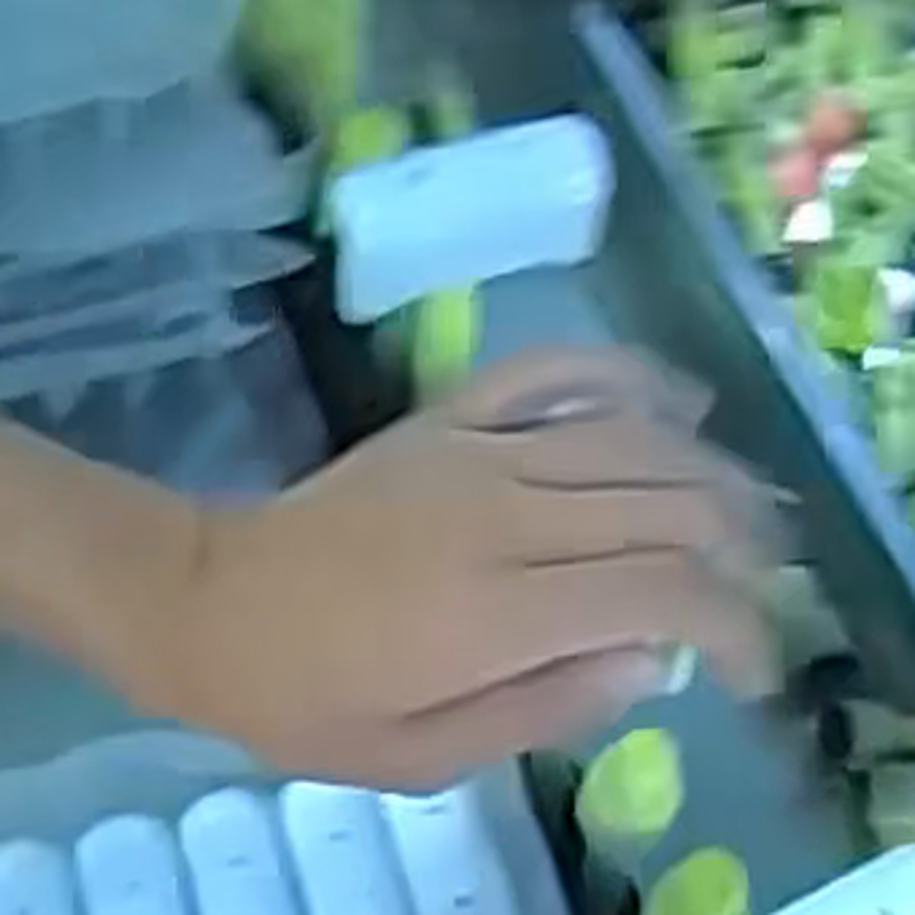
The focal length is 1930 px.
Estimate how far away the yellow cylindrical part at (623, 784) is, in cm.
52.4
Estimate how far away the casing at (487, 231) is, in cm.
54.8
